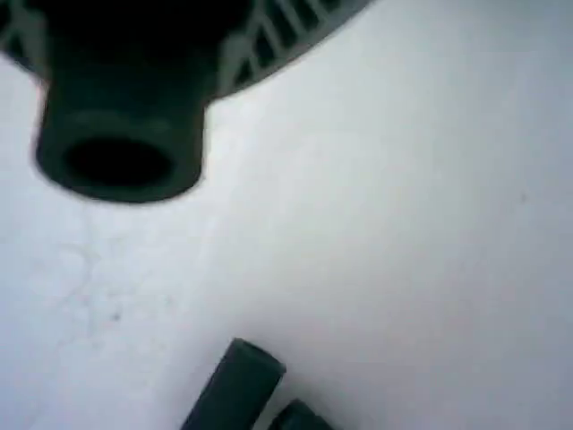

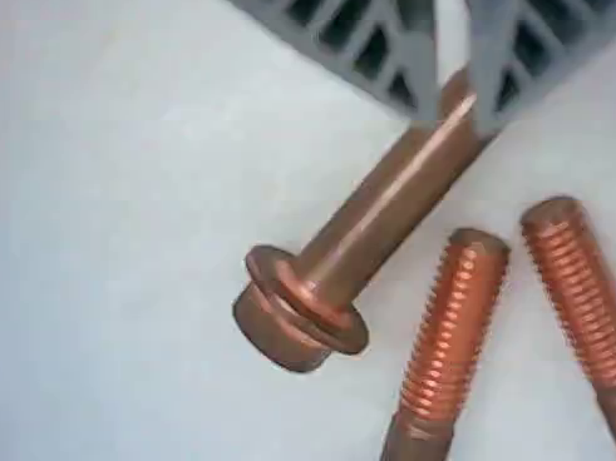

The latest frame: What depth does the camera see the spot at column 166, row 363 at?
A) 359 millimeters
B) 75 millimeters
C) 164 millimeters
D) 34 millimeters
C
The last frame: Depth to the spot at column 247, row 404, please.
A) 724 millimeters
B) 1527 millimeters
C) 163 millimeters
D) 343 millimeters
C
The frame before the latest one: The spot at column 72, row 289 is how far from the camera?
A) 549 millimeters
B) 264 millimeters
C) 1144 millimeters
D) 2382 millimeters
B
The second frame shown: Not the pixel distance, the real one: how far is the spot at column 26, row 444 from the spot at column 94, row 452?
19 millimeters.
